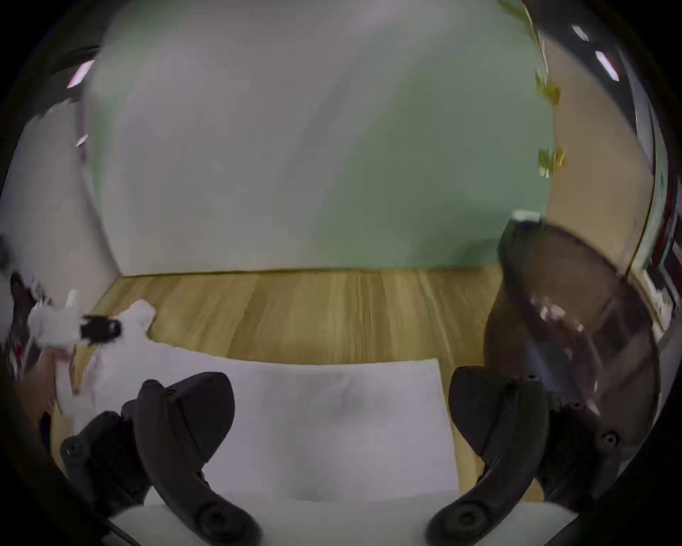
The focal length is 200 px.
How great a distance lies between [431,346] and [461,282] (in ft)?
0.521

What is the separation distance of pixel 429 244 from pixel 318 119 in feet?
0.917

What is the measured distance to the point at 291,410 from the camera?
0.191 meters

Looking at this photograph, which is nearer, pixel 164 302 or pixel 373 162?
pixel 373 162

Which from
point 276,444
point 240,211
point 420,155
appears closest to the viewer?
point 276,444

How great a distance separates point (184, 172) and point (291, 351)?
362mm

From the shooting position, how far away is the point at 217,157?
0.846 ft

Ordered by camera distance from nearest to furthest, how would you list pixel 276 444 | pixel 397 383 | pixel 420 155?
pixel 276 444, pixel 397 383, pixel 420 155

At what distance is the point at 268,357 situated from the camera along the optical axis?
0.245 m

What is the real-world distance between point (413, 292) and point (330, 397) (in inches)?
8.35

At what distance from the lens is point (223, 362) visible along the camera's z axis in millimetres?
235

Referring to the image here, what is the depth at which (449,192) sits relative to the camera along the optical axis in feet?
0.942

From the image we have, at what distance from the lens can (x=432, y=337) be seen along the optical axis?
25.5 centimetres

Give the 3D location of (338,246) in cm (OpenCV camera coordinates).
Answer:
(-0.4, -4.8, 35.0)

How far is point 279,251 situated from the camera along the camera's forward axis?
1.174ft

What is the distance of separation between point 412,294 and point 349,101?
31.6 cm

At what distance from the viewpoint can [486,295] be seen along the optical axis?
11.93 inches

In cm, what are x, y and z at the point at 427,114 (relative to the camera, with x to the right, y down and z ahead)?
(13.0, -23.8, 22.1)

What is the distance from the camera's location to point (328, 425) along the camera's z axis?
17.9 centimetres

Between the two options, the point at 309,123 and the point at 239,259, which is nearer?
the point at 309,123

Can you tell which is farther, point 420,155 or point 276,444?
point 420,155

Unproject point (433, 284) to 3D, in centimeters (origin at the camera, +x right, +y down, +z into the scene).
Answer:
(16.5, 1.9, 33.5)

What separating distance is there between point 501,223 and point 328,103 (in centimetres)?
37.5
